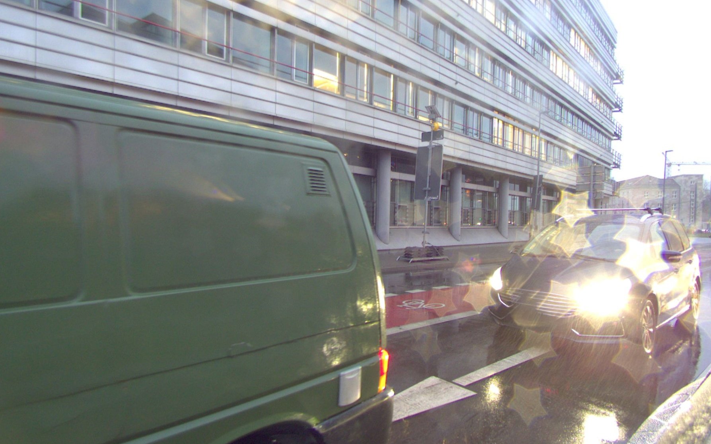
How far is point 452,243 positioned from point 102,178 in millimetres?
20062

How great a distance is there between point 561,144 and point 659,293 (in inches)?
1191

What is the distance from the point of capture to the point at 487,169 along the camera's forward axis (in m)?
23.8

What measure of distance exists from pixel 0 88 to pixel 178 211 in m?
0.56

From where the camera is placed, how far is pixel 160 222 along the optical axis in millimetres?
1301

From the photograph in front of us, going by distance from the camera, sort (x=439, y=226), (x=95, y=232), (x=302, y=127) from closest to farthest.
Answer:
(x=95, y=232) < (x=302, y=127) < (x=439, y=226)

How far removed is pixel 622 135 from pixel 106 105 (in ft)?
189

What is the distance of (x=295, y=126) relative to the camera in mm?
1775

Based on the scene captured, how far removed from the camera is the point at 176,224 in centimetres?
121

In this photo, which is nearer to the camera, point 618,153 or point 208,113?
point 208,113

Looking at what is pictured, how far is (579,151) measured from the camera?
3471cm

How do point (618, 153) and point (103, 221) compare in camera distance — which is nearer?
point (103, 221)

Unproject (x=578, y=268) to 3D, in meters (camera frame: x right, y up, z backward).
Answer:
(2.73, -0.55, -4.91)

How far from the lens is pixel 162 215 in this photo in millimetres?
1295

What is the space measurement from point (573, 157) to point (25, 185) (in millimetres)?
38486

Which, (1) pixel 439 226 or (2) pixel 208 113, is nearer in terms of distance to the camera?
(2) pixel 208 113

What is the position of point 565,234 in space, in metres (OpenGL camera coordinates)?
(3.67, -0.21, -7.01)

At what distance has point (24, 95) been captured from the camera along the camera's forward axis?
3.46 feet

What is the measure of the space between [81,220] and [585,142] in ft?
133

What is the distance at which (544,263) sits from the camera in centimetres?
517

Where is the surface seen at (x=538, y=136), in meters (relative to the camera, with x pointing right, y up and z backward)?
(14.44, 6.51, -31.63)

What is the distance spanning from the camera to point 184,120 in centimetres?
135

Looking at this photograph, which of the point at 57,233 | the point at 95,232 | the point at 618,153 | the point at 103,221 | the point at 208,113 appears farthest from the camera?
the point at 618,153
